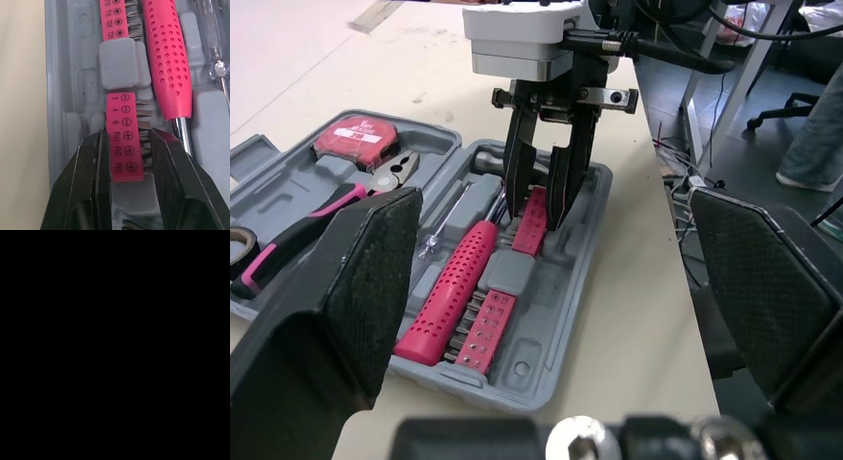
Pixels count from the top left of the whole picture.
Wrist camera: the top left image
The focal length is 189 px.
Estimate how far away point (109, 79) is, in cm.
10.7
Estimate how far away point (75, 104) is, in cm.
11.6
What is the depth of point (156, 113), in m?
0.11
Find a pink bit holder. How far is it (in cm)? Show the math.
Pixel: (124, 139)
Opposite edges: (118, 92), (128, 181)
Size in pixels = √((128 − 118)² + (181 − 92)²) = 90 px
Physical size ≈ 4.7 cm
Distance from the camera = focal length × physical size / size in pixels = 189 × 4.7 / 90 = 9.9 cm
